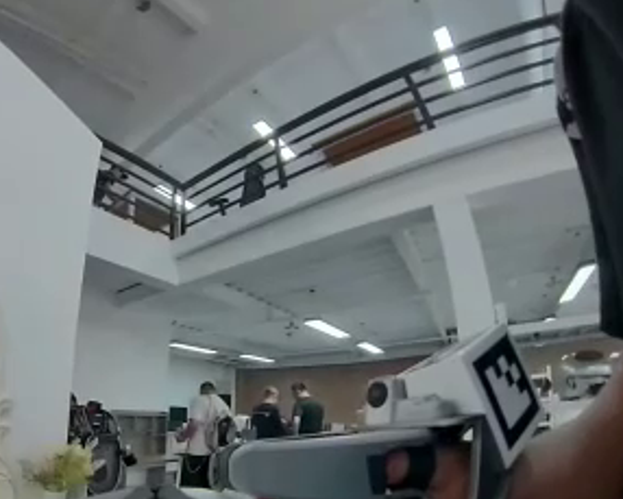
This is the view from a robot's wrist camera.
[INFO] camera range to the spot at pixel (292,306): 4.48m
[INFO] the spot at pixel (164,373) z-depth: 4.01m
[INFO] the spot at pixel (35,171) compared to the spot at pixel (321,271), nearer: the spot at pixel (35,171)
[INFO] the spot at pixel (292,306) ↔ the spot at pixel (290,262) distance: 1.61m
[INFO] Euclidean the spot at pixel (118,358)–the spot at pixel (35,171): 3.58m
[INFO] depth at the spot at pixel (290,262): 3.00m
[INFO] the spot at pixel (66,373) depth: 0.61m
